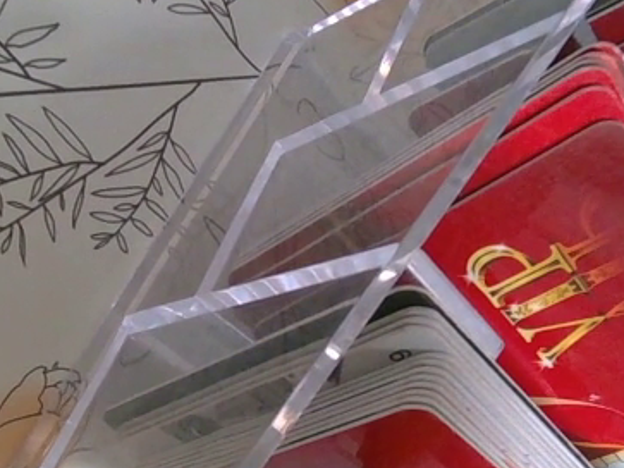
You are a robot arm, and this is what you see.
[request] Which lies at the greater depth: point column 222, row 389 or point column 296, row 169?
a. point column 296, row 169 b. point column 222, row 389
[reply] a
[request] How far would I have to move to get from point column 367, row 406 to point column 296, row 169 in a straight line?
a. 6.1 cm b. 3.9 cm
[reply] b
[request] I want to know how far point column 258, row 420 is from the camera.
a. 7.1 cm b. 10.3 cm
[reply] a
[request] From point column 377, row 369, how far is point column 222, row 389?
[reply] 1.9 cm
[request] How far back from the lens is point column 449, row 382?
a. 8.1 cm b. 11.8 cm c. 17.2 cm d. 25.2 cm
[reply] a
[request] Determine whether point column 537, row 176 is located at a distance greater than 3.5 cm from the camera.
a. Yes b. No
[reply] a
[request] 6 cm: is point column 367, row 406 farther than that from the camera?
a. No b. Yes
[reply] b
